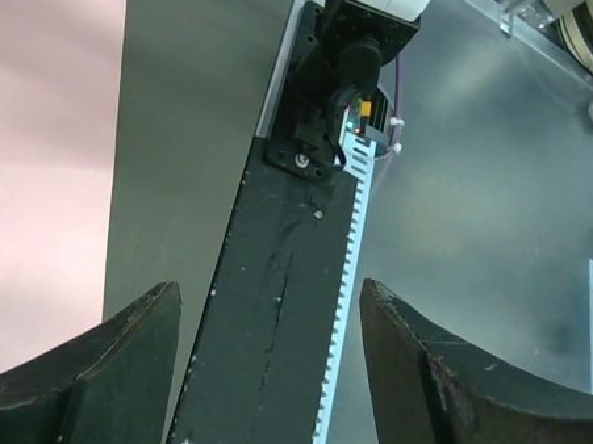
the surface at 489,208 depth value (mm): 603
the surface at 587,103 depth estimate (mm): 778
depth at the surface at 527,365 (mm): 562
